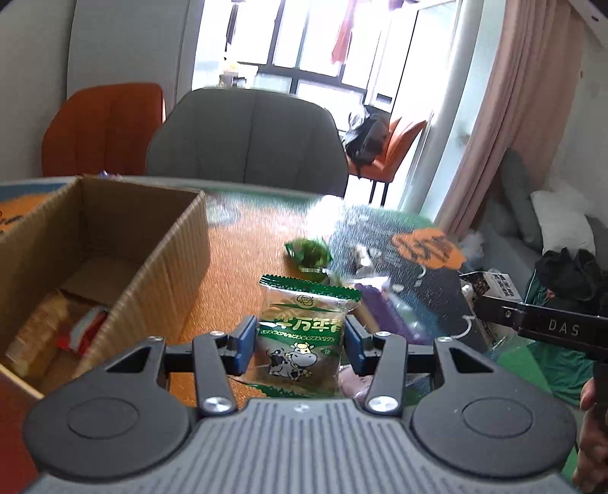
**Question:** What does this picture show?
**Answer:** A gripper is at a colourfully covered table with packaged items and an open box on it, with chairs and a bright window behind.

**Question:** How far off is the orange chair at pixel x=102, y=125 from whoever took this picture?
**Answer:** 0.641 meters

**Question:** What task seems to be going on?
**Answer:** Moving packaged snacks, probably into or out of a box

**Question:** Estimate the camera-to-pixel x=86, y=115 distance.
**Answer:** 0.610 meters

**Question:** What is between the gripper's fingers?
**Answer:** A green and clear snack packet with a cartoon cow

